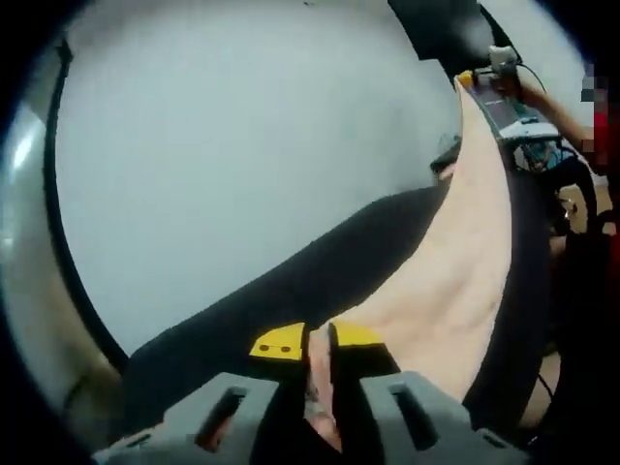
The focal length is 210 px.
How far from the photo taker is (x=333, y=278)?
16.15 inches

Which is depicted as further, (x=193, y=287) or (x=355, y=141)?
(x=355, y=141)

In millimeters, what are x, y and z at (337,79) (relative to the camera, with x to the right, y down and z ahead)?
(115, -783, 825)

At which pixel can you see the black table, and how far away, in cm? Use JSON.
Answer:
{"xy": [320, 282], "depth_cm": 41.8}

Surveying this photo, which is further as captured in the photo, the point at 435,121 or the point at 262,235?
the point at 435,121

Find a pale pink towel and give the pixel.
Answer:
(465,262)

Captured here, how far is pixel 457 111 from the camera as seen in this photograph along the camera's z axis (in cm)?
161.5

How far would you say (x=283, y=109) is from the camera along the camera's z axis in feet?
2.27

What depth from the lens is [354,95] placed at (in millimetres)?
875

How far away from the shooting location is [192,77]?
500 mm

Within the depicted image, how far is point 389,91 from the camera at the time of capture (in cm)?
102.4

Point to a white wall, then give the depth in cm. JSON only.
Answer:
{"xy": [242, 145], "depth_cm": 62.0}

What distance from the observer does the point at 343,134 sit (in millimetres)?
832

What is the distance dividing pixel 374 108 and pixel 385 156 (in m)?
0.29

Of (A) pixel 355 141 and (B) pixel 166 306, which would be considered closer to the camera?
(B) pixel 166 306

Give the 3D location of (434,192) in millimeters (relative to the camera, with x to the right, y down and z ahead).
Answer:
(410, -143, 610)

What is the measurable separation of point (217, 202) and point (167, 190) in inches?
6.88

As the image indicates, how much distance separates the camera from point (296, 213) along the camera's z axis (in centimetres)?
72.4

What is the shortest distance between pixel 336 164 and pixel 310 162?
123 mm

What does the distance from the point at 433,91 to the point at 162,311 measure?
246.6 cm
